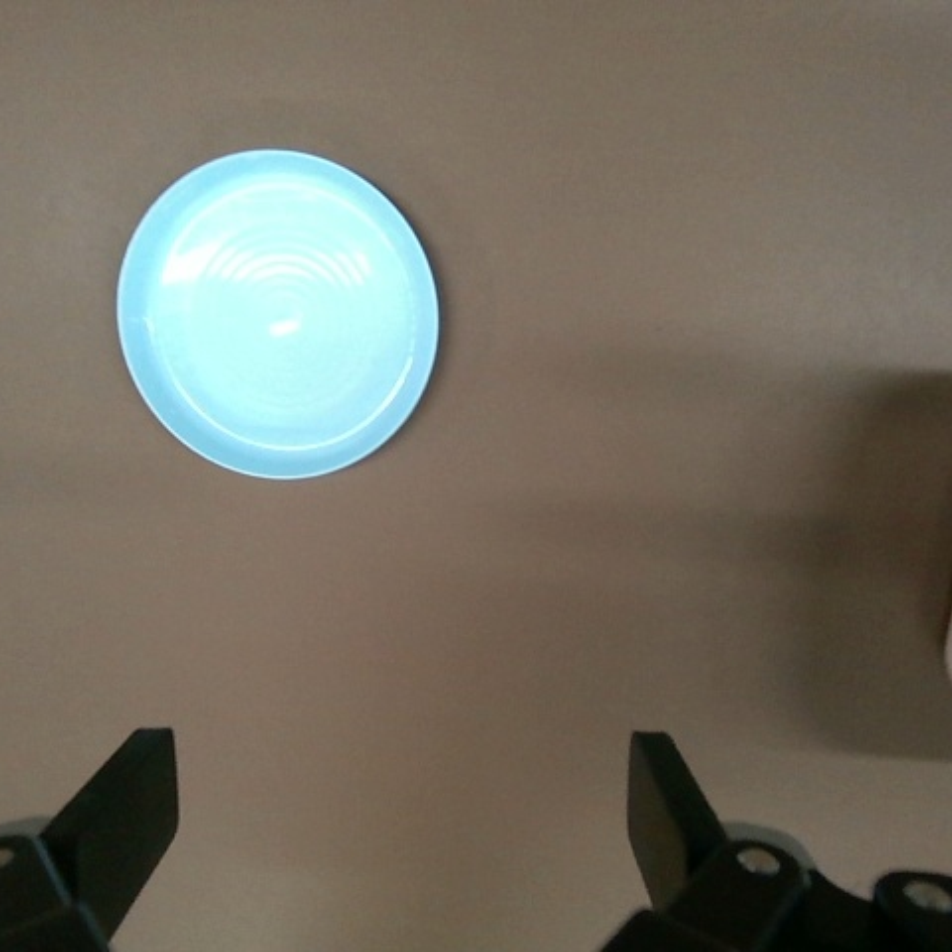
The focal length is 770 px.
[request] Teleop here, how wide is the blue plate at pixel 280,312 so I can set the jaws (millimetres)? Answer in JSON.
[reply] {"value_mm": 185}
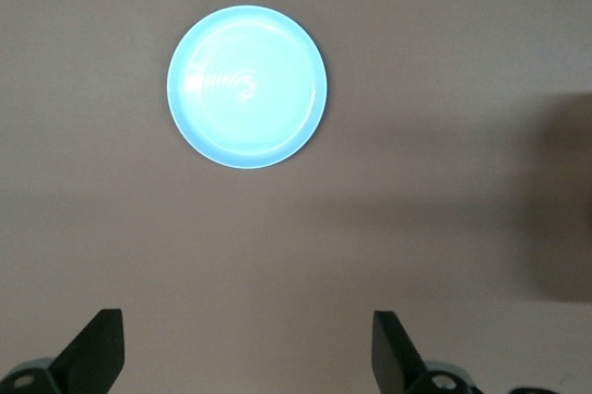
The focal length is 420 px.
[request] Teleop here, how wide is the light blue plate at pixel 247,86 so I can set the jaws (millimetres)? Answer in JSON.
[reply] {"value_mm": 188}
